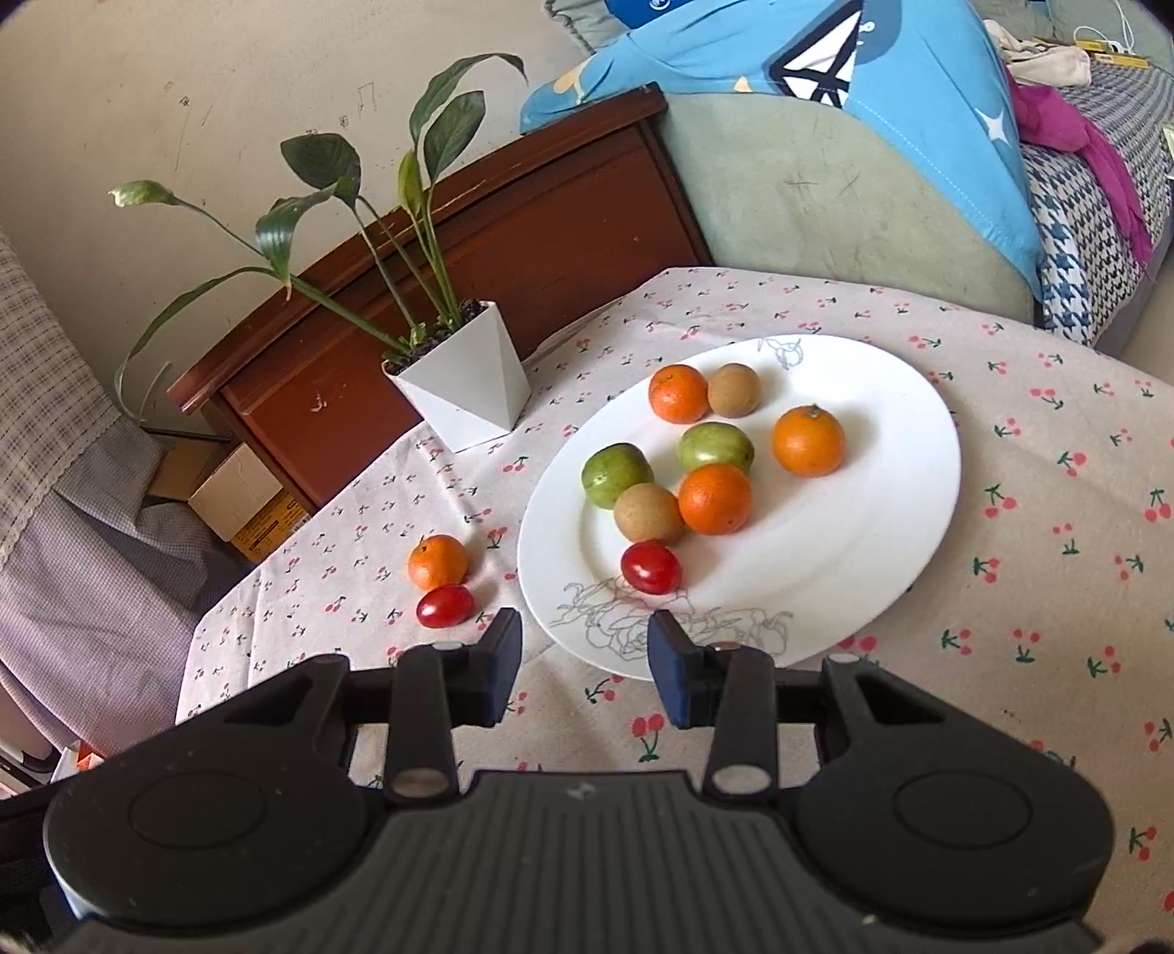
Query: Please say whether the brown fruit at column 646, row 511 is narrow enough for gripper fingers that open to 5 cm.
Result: Yes.
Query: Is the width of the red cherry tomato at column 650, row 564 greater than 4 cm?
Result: No.
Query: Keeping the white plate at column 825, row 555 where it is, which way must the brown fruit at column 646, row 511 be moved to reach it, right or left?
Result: Right.
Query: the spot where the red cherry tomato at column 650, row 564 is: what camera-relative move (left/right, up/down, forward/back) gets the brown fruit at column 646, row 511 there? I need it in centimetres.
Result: 0.0 cm to the right, 2.0 cm down, 1.2 cm back.
